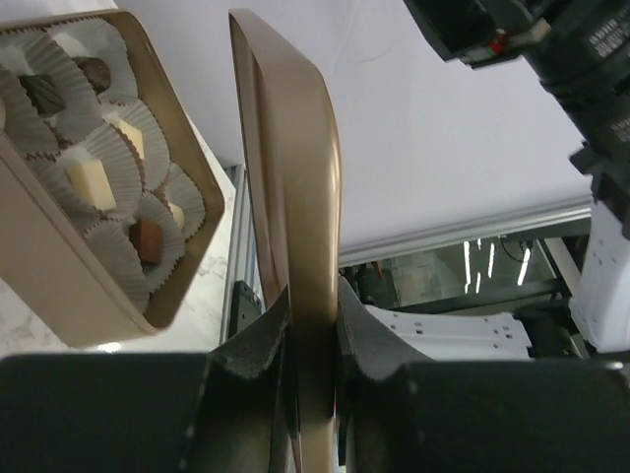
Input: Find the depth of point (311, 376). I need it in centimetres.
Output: Looks like 9.9 centimetres.
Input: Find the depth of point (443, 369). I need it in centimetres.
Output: Looks like 3.3 centimetres.
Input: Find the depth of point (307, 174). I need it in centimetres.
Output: Looks like 7.7 centimetres.
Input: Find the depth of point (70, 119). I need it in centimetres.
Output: Looks like 26.1 centimetres.
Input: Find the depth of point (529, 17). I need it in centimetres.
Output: Looks like 18.3 centimetres.
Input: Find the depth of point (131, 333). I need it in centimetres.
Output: Looks like 22.4 centimetres.
